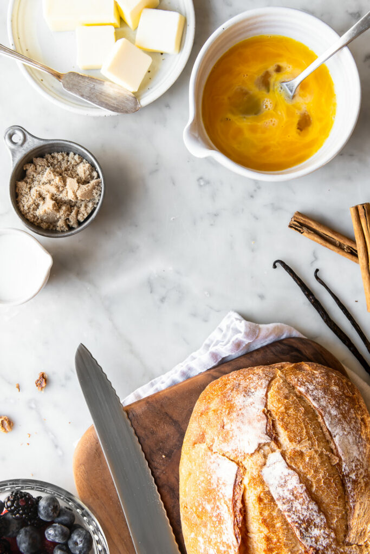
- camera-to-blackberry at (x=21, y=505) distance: 56cm
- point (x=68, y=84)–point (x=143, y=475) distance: 33cm
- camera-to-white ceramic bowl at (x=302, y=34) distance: 56cm
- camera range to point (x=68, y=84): 58cm
